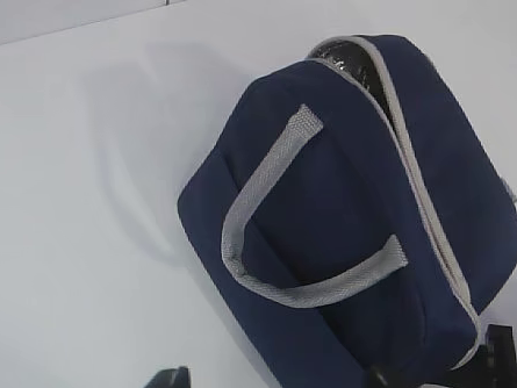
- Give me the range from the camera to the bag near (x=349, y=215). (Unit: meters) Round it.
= 0.36
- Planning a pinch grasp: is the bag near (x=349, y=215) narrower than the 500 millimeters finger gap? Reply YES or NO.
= YES.
